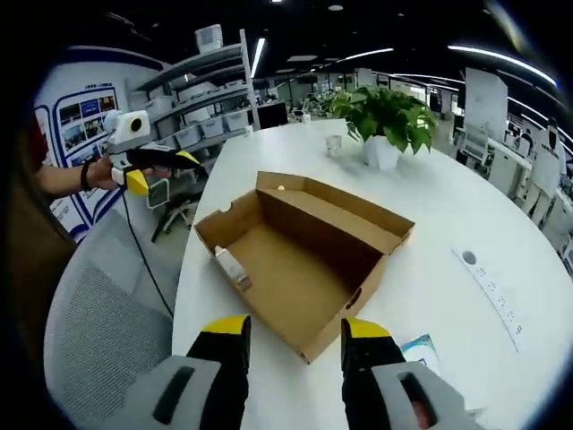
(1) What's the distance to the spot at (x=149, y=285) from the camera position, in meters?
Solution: 0.274
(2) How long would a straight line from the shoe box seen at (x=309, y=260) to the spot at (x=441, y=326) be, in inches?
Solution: 10.3
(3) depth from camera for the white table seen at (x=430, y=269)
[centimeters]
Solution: 28.1
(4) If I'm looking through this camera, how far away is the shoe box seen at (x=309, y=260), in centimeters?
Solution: 33.6
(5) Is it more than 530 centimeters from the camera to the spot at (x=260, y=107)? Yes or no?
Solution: no
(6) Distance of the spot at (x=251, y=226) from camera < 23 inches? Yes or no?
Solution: yes
